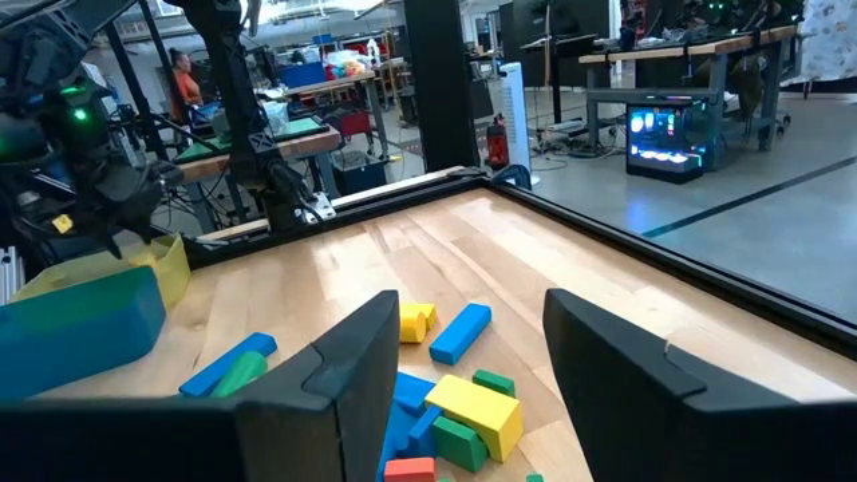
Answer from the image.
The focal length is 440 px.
Operator: Which way, right or left, should the view swing so the shot moves off the long blue block at 457,339 and onto the green bar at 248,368?
[A] right
[B] left
Robot: B
Operator: If the image were displayed upside down on a monitor, which of the long blue block at 457,339 or the green block at 462,449 would a viewer see further down the screen?
[A] the green block
[B] the long blue block
Robot: B
Operator: In image coordinates where x increases rightward, what sign, positive or negative, does the horizontal displacement from the long blue block at 457,339 to the green bar have?
[A] negative
[B] positive
Robot: A
